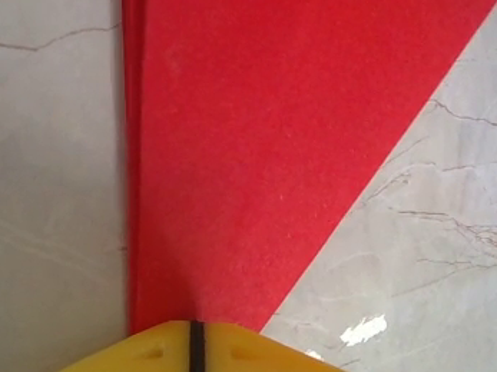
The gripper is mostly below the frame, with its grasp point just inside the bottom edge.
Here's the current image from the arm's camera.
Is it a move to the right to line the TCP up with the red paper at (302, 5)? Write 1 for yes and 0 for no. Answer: 1
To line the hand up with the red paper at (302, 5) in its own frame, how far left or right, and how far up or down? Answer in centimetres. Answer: Right: 1.7 cm, up: 5.2 cm.
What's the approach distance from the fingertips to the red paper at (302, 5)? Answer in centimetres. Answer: Approximately 2.4 cm.
